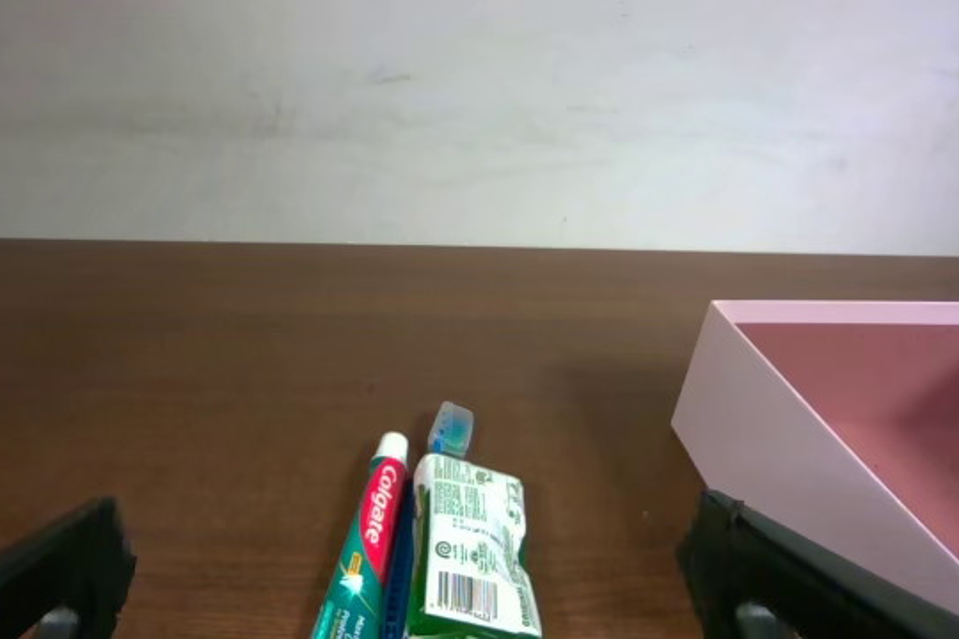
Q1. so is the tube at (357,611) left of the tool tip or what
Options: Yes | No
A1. Yes

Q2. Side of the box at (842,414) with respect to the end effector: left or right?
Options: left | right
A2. right

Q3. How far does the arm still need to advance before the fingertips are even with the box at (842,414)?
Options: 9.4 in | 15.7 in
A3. 9.4 in

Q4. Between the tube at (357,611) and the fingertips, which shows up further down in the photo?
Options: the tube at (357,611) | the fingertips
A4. the tube at (357,611)

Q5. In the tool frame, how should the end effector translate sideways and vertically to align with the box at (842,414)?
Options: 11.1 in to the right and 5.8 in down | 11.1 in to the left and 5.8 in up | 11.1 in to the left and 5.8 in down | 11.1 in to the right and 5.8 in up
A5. 11.1 in to the right and 5.8 in down

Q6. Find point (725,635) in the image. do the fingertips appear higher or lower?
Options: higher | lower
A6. higher

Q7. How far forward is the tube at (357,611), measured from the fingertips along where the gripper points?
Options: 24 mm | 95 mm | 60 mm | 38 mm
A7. 95 mm

